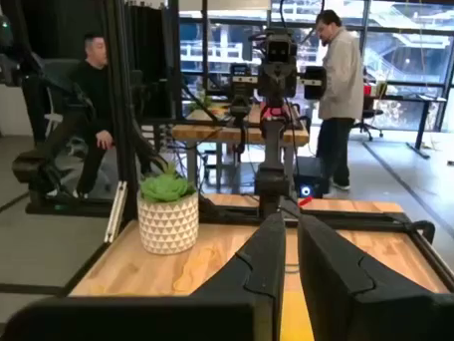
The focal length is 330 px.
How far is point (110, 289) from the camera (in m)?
0.598
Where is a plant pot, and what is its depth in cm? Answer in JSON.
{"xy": [169, 218], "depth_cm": 67.7}
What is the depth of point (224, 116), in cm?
192.6
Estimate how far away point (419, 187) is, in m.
3.627
